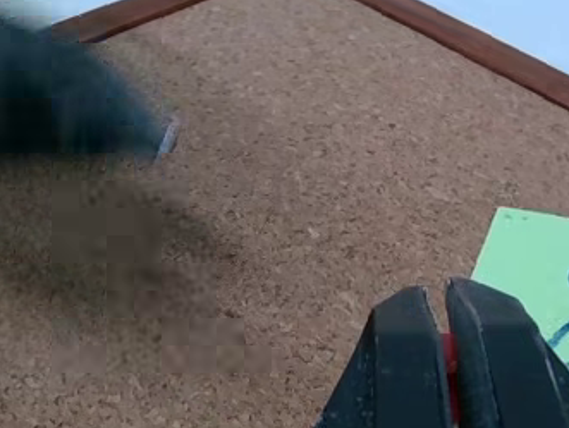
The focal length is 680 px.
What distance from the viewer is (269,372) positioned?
0.159m

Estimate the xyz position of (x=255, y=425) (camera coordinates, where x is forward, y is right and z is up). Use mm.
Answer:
(149, -6, -46)

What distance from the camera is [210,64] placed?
0.254m

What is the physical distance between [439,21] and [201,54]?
3.78 inches

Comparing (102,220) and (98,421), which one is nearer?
(98,421)

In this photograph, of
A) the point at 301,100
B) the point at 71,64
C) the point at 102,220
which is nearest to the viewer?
the point at 71,64

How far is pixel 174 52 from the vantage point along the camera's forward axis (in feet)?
0.851

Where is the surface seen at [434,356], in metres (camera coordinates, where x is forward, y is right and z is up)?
(0.075, 0.017, -0.016)

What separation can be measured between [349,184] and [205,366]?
0.074m

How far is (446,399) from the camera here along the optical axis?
68 mm

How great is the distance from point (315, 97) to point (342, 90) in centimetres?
1.1

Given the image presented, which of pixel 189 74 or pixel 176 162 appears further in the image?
pixel 189 74

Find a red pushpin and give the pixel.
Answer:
(447, 346)

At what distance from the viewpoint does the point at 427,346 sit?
7.6 centimetres

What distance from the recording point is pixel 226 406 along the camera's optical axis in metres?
0.153

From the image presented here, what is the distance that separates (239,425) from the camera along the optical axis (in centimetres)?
14.9

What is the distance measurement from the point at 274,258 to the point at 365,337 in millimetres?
103

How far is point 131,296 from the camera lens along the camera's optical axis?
0.176 m
